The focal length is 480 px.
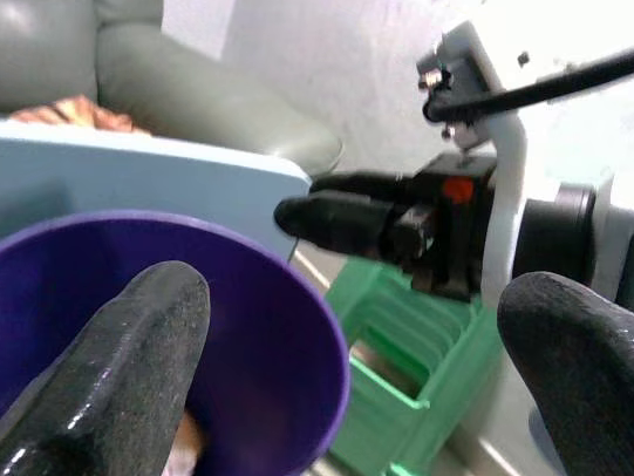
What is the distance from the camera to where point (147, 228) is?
0.43m

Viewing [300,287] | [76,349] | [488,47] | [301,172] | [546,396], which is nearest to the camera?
[76,349]

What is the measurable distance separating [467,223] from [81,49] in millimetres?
958

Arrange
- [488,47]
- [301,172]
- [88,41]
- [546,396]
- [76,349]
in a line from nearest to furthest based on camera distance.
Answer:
[76,349] < [546,396] < [488,47] < [301,172] < [88,41]

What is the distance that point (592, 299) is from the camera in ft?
0.26

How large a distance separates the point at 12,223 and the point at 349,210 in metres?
0.35

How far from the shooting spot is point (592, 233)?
5.76 inches

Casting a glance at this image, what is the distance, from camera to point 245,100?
85.7 cm

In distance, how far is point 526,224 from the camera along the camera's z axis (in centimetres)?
15.5

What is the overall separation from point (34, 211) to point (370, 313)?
0.56 metres

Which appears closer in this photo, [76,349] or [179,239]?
[76,349]

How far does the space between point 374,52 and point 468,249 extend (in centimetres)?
102.9

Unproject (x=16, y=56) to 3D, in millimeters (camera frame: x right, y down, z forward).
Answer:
(-524, -316, 836)

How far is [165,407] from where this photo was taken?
0.08 m

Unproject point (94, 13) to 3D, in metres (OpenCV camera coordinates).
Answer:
(-0.434, -0.437, 0.933)

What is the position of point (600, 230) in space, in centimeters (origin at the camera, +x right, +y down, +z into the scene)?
(8.6, -0.2, 14.1)

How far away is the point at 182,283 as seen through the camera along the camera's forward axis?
89 mm

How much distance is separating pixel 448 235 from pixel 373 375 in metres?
0.68

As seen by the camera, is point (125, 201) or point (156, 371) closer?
point (156, 371)

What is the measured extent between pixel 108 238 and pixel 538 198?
1.202 ft

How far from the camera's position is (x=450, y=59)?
0.15m

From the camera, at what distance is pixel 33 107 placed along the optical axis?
2.830 feet
